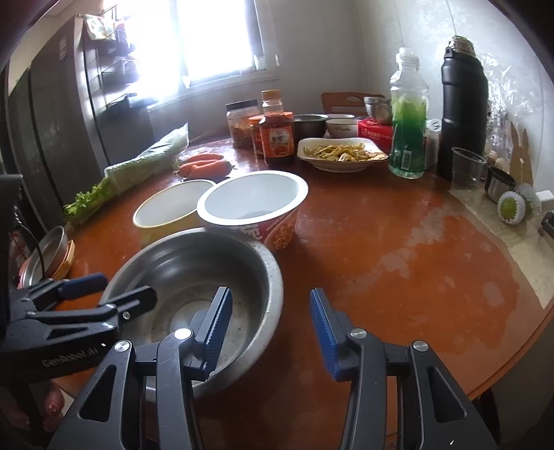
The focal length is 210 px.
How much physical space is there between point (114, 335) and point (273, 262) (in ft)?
0.357

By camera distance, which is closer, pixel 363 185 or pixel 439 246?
pixel 439 246

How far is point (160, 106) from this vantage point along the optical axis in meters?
1.124

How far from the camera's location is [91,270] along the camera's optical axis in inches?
8.90

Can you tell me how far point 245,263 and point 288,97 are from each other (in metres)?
1.397

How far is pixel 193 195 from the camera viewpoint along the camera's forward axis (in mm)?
278

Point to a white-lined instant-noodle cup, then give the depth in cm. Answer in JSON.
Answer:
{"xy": [255, 209], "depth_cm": 25.3}

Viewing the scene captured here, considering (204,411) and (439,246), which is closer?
(204,411)

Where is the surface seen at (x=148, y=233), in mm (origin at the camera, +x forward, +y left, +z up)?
(195, 130, 3)

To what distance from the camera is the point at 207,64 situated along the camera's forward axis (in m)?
1.062

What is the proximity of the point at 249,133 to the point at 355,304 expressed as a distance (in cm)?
54.5

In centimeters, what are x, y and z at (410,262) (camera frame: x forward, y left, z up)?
(17.6, -13.2, -2.5)

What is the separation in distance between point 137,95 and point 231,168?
1.031m

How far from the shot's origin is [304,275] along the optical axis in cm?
18.6

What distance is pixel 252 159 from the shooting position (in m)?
0.467

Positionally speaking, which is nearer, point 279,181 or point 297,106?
point 279,181

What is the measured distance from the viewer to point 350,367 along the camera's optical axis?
0.064 m

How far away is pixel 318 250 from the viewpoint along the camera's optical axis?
0.682ft
